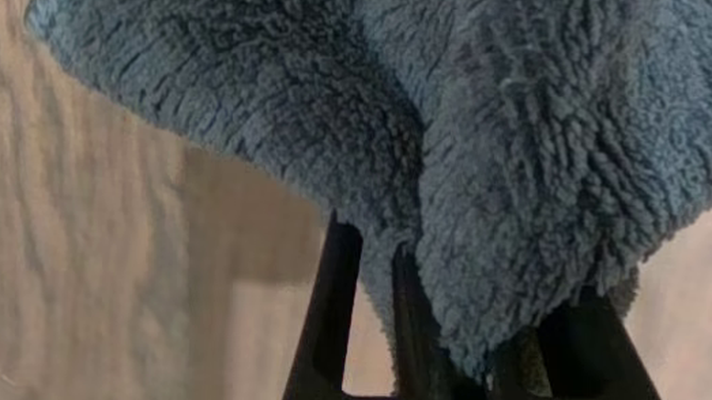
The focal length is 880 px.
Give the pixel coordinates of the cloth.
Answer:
(527, 42)

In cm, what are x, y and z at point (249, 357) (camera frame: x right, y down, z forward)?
(-3.6, 5.3, 30.1)

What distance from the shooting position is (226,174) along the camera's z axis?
0.902 ft

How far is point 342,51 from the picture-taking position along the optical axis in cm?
11.1

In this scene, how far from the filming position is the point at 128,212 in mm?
281

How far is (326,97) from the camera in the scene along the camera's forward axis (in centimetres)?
10.9

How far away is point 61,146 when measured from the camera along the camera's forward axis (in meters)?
0.272

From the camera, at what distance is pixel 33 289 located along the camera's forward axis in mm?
294

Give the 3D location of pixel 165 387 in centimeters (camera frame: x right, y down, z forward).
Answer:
(-6.6, 6.4, 30.8)

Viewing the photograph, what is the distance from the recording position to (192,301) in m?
0.293

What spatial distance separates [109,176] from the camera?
0.276m
